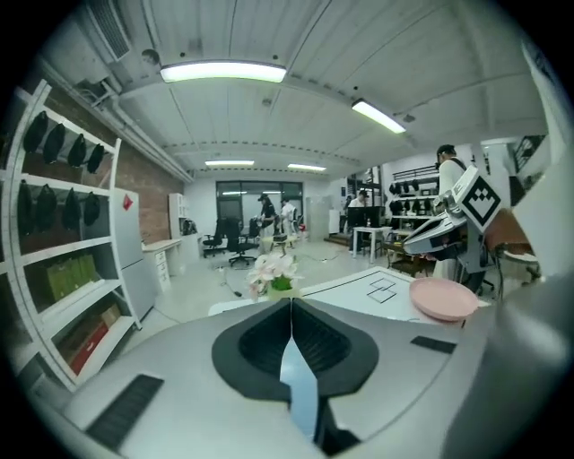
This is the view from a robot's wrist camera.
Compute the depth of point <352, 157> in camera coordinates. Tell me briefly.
Roughly 3.79 m from the viewpoint.
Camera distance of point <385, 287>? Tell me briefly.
Roughly 0.46 m.
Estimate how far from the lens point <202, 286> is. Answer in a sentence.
That's 2.02 m.
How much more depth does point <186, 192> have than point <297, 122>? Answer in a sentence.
Point <186, 192> is farther by 1.88 m.
